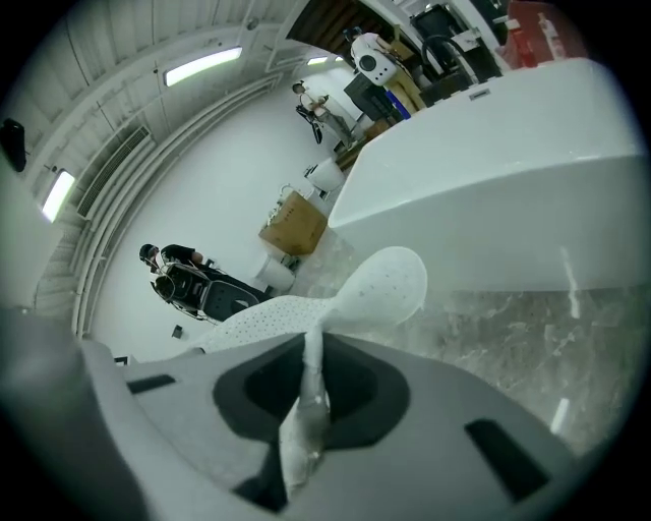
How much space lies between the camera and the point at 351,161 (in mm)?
2655

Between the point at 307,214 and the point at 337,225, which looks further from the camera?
the point at 307,214

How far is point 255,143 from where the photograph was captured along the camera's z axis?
223.4 centimetres

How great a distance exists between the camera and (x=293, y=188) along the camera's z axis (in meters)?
2.419

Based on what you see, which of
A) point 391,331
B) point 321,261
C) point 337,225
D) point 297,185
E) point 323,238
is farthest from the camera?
point 297,185

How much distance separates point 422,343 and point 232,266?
2.391 m

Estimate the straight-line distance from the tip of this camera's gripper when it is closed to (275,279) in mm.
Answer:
1791

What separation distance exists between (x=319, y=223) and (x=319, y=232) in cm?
12.4

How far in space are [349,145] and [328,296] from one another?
3.046 m

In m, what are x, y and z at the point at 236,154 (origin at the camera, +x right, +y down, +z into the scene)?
(-1.371, -1.753, 2.077)

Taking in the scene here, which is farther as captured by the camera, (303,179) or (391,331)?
(303,179)

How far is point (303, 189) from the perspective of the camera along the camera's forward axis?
9.038 ft

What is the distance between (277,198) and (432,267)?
253.3 cm

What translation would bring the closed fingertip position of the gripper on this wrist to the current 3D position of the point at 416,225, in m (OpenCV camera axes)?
(0.285, -0.149, 0.281)

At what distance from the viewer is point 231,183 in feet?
6.827

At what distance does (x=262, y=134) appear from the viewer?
228.3cm

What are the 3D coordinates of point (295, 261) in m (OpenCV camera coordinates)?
(-0.332, 0.025, 2.151)

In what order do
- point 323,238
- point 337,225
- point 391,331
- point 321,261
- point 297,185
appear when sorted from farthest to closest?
point 297,185 > point 323,238 > point 321,261 > point 391,331 > point 337,225

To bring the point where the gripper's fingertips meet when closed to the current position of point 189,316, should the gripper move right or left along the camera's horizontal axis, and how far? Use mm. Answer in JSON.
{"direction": "left", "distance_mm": 1884}

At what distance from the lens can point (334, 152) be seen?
10.294 feet

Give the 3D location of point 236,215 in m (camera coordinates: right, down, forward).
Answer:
(-1.270, -0.680, 2.153)

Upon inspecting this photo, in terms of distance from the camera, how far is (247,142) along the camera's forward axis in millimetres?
2156

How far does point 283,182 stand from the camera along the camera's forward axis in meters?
2.539

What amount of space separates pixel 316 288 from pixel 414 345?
100.6 centimetres

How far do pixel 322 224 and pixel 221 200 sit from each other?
1.593 metres

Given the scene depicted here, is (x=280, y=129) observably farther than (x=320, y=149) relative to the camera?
No

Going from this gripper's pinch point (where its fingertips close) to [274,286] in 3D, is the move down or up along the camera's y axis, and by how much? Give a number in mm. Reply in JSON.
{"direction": "down", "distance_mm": 298}
